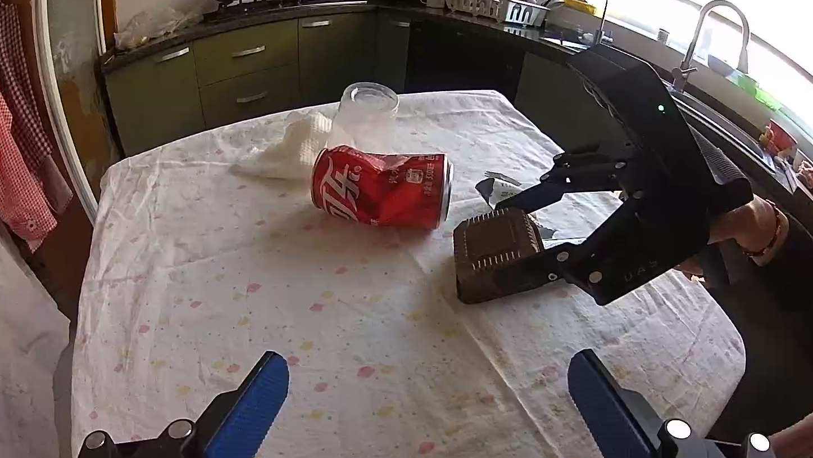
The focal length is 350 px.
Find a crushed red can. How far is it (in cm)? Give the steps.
Pixel: (353, 185)
Edges: (312, 181), (450, 193)
Apparent span = √((450 − 312)² + (193 − 181)²) = 139 px
True span ≈ 11.1 cm
Distance = focal length × true span ÷ apparent span = 350 × 11.1 ÷ 139 = 27.9 cm
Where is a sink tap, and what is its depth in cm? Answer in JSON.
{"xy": [681, 74], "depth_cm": 78.1}
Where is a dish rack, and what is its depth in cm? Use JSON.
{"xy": [459, 0], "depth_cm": 122.8}
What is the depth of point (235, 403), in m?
0.08
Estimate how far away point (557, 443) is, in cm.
18.1
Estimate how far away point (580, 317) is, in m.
0.25
